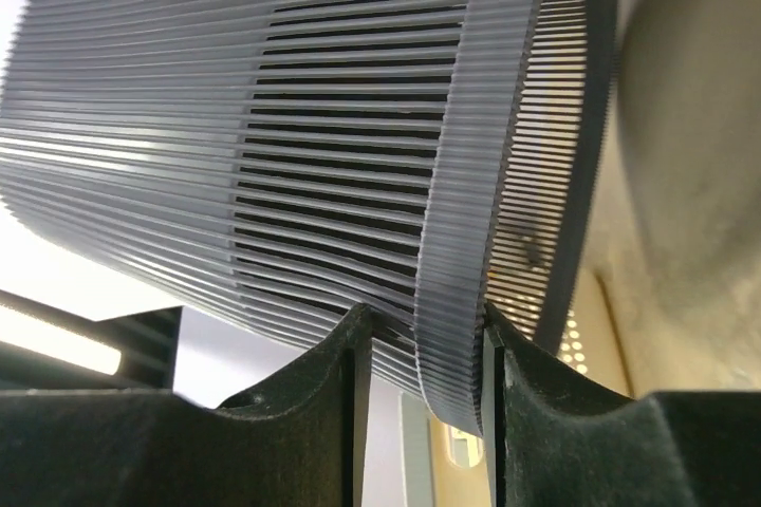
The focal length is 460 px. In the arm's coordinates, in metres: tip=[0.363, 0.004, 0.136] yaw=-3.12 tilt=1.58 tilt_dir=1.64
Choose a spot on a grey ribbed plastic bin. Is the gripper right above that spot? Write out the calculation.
Grey ribbed plastic bin: pixel (262, 150)
Spot straight below the gripper: (426, 308)
Offset right in the image ≈ -0.044 m
Offset up in the image ≈ -0.036 m (measured in the arm's xy plane; from this camera angle, the point appears above the landing spot)
Image right, in the arm's axes = (cos(yaw), sin(yaw)) = (cos(-3.12), sin(-3.12)) = (-1.000, -0.022)
Image up, in the arm's axes = (-sin(yaw), cos(yaw)) = (0.022, -1.000)
Move = offset right * image right + offset up * image up = -0.044 * (-1.000, -0.022) + (-0.036) * (0.022, -1.000) = (0.043, 0.037) m
New position = tip + move = (0.363, 0.004) + (0.043, 0.037) = (0.406, 0.041) m
Length of the move = sqrt(0.043^2 + 0.037^2) = 0.057 m
Lined up (within 0.02 m)? 0.057 >= 0.02, so no
